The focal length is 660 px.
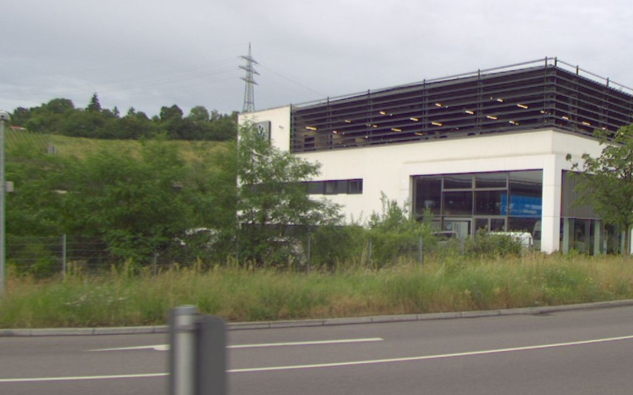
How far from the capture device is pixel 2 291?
13776 millimetres

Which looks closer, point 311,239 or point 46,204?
point 46,204

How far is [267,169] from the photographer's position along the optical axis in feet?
66.0

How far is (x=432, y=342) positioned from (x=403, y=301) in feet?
12.8

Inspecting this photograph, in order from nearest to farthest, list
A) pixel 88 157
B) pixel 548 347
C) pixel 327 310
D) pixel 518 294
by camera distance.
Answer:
pixel 548 347 → pixel 327 310 → pixel 518 294 → pixel 88 157

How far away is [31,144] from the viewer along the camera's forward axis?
2021cm

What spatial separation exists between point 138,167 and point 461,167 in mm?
32012

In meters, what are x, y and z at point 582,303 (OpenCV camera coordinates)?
(6.71, 2.56, 16.14)

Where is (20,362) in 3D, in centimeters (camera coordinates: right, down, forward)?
(-395, 213, 898)

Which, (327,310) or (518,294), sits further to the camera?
(518,294)

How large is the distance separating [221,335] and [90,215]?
9.27 meters

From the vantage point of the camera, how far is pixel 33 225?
21.1 meters

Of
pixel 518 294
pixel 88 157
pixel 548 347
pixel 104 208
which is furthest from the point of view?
pixel 88 157

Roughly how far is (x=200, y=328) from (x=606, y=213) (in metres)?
17.1

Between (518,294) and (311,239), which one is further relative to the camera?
(311,239)

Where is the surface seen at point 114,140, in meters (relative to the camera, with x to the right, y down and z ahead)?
(-5.94, -1.59, 20.06)

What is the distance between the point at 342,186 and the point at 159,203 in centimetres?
3801

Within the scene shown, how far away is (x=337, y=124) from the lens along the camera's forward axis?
66.5m

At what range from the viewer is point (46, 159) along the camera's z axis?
20.0m

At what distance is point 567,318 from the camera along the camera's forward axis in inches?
534

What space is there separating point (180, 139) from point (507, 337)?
41.7 feet

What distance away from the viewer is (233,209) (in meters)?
20.6

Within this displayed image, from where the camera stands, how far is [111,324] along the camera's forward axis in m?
12.6
